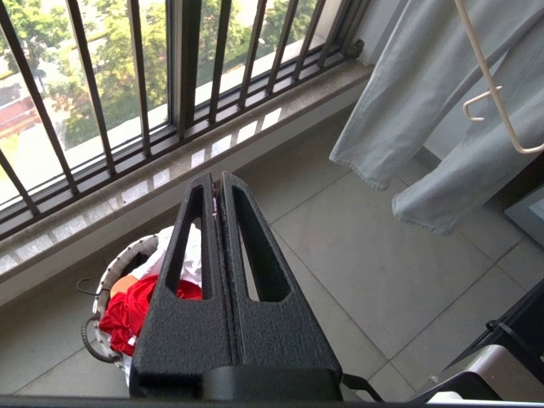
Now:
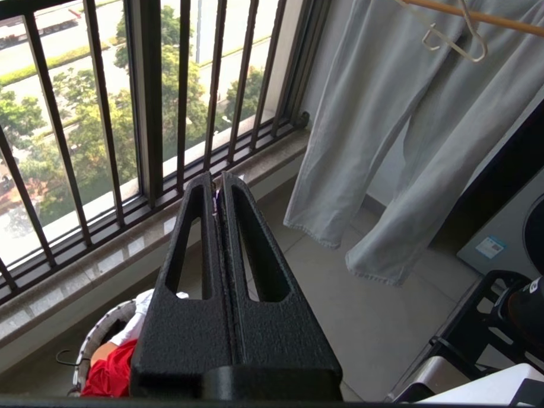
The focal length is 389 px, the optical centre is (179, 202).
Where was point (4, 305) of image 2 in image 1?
[26, 229]
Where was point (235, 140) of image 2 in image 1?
[277, 68]
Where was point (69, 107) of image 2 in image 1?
[97, 19]
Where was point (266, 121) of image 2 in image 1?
[314, 48]
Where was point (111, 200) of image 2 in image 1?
[137, 127]
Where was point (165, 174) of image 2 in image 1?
[198, 102]
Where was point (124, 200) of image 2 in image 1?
[151, 128]
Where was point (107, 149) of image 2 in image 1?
[135, 69]
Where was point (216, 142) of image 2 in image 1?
[256, 68]
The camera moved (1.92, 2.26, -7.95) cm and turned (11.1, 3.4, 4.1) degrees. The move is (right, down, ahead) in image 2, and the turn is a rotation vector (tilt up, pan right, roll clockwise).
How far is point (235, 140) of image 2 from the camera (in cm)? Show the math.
Match in image 1: (277, 68)
Lens distortion: small
With the camera's turn undone = (277, 68) rotated by (-11.1, -3.4, -4.1) degrees = (242, 144)
Disparity in x = 242 − 235 = 7 px, too small to triangulate
Estimated depth ≈ 149.5 cm
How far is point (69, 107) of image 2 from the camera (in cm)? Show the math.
Match in image 1: (97, 19)
Lens distortion: small
With the camera's turn undone = (97, 19) rotated by (-11.1, -3.4, -4.1) degrees = (69, 109)
Disparity in y = 109 − 107 = 2 px, too small to triangulate
Estimated depth ≈ 97.6 cm
